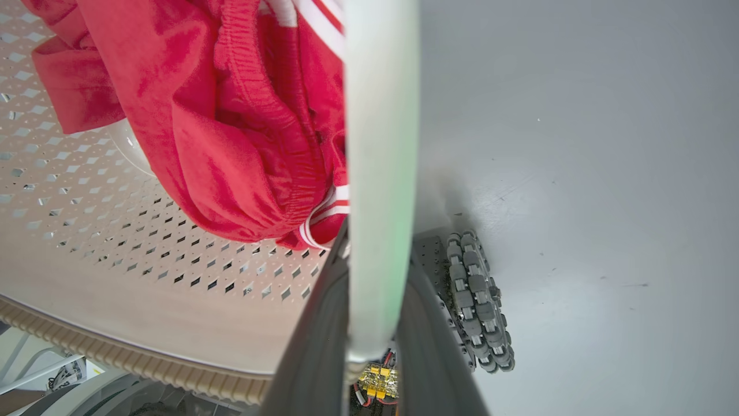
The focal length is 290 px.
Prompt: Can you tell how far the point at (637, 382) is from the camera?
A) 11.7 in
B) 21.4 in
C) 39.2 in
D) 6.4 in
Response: B) 21.4 in

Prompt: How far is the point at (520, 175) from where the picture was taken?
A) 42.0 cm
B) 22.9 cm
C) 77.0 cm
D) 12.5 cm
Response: A) 42.0 cm

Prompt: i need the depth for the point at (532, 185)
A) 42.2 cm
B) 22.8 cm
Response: A) 42.2 cm

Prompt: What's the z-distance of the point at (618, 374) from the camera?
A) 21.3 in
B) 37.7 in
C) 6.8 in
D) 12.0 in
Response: A) 21.3 in

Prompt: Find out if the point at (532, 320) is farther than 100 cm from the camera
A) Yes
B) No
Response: B) No

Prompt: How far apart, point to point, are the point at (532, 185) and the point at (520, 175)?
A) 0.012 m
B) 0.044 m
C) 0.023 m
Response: C) 0.023 m

